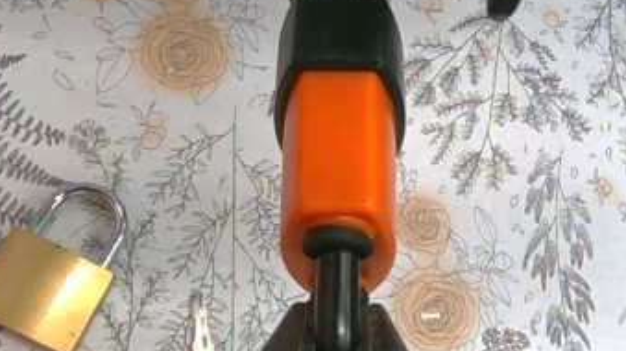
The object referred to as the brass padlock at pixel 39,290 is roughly 71 mm long.
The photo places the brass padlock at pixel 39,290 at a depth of 322 mm.
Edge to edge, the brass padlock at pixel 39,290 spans 46 mm.
